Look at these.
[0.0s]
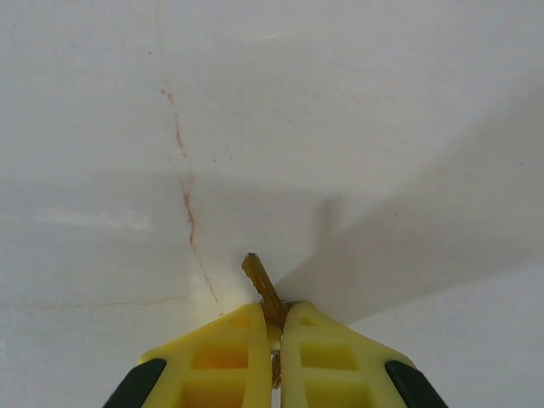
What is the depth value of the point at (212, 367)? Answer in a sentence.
It's roughly 7.3 cm from the lens.
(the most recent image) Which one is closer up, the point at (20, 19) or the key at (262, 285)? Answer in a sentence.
The nearer one is the point at (20, 19).
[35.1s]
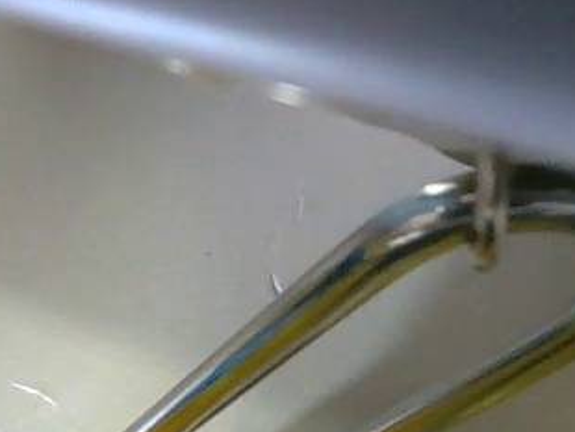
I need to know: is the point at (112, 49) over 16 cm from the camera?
No
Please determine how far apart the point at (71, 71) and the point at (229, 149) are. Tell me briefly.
About 2.8 cm.
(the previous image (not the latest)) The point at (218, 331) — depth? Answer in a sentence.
It's about 7.5 cm away.
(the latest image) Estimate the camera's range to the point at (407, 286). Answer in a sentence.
The depth is 9.0 cm.
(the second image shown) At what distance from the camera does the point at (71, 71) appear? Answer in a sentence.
That's 10.6 cm.
